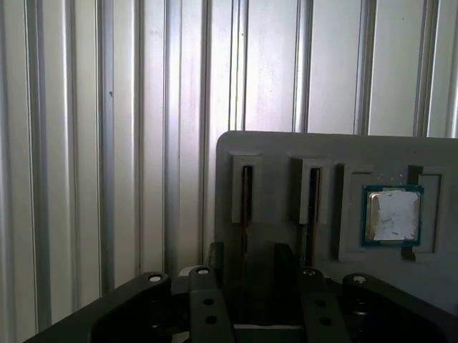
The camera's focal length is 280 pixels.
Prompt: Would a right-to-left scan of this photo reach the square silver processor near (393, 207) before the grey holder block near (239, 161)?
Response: yes

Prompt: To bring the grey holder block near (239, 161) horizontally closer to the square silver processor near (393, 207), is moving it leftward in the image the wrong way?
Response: yes

